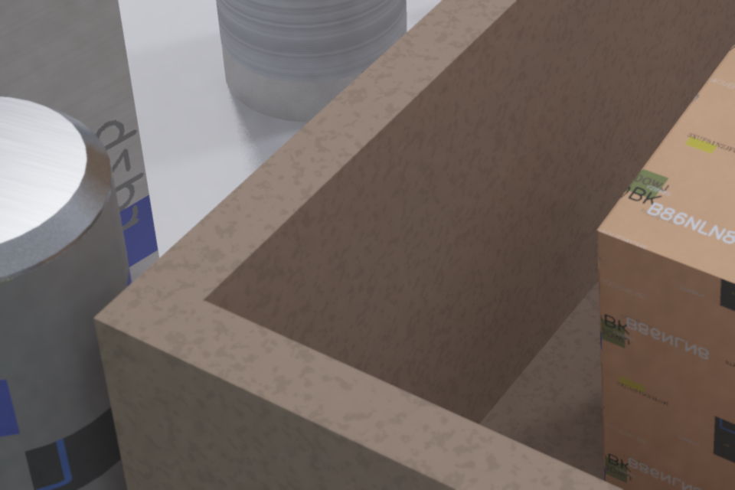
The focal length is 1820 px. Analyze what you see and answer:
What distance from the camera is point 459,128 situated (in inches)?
15.14

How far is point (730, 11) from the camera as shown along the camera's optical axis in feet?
1.659

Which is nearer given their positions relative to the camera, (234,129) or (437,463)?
(437,463)

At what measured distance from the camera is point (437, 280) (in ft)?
1.320

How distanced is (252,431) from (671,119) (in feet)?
0.729

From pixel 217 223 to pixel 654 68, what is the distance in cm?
17.5

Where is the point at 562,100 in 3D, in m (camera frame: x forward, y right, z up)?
(0.427, 0.046, 0.034)

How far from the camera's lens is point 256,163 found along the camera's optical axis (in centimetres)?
54.0

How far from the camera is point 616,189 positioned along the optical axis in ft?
1.570

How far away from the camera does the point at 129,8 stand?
23.81 inches

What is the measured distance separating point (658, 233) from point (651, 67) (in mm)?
113

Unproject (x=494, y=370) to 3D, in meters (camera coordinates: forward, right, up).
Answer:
(0.450, 0.031, -0.031)

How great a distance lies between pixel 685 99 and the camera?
0.500 metres

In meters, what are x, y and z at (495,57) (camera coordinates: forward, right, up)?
(0.387, 0.027, 0.040)

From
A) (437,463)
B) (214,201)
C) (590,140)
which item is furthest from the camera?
(214,201)

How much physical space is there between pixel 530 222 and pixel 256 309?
0.116m

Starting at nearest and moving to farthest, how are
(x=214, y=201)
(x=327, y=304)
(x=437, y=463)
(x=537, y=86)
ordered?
(x=437, y=463) → (x=327, y=304) → (x=537, y=86) → (x=214, y=201)

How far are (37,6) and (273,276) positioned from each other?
0.123 m

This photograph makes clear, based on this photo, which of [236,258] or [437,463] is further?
[236,258]

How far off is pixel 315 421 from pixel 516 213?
0.463 feet

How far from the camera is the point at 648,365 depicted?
38.9cm

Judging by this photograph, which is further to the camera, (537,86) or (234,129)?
(234,129)

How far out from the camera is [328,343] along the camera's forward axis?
368 millimetres
